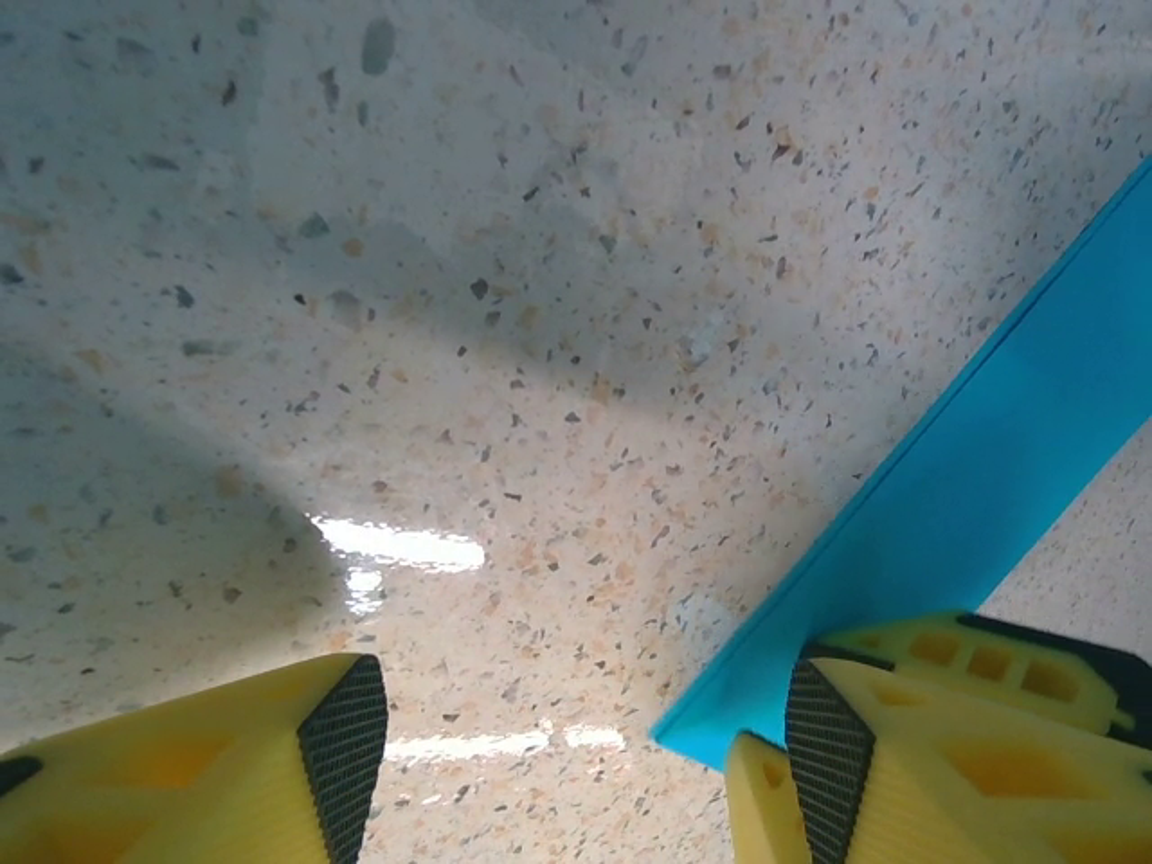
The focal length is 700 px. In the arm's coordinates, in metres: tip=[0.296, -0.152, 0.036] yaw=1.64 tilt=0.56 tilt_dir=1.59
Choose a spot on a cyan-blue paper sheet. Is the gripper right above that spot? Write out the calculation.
Cyan-blue paper sheet: at (1053, 395)
Where the gripper would land: (496, 574)
Gap right in the image ≈ 0.159 m
Gap up in the image ≈ -0.007 m, after correcting for the viewing angle (in raw pixels, the point is above the landing spot)
Image right, in the arm's axes = (cos(yaw), sin(yaw)) = (cos(1.64), sin(1.64)) = (-0.069, 0.998)
Image up, in the arm's axes = (-sin(yaw), cos(yaw)) = (-0.998, -0.069)
Move = gap right × image right + gap up × image up = 0.159 × (-0.069, 0.998) + (-0.007) × (-0.998, -0.069) = (-0.004, 0.159) m
Goal = tip + move = (0.296, -0.152) + (-0.004, 0.159) = (0.292, 0.007) m
Distance to move = √((-0.004)² + 0.159²) = 0.159 m
Lined up (within 0.02 m)? 0.159 ≥ 0.02, so no
